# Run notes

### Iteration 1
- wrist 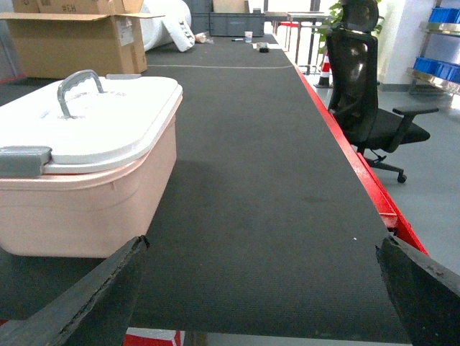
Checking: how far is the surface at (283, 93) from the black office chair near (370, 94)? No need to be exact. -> 0.73 metres
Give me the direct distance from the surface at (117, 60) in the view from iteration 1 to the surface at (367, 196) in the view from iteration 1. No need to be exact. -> 1.10 metres
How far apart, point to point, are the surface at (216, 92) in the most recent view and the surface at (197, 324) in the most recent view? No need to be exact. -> 0.88 metres

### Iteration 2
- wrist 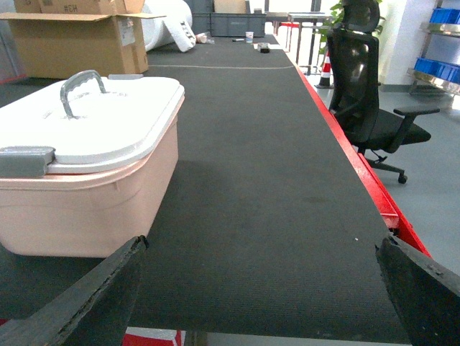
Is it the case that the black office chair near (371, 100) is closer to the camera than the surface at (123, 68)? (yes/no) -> no
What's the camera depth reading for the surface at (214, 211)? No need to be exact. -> 0.47 metres
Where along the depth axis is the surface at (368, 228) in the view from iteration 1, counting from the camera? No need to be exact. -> 0.44 metres
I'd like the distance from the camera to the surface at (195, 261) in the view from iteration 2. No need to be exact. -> 0.38 metres
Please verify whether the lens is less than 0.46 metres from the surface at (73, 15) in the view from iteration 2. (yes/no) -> no
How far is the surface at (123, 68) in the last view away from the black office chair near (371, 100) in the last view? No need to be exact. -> 1.26 metres
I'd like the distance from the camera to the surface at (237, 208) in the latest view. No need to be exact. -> 0.48 metres
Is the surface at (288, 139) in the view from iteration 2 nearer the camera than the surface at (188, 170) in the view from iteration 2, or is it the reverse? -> the surface at (188, 170) in the view from iteration 2
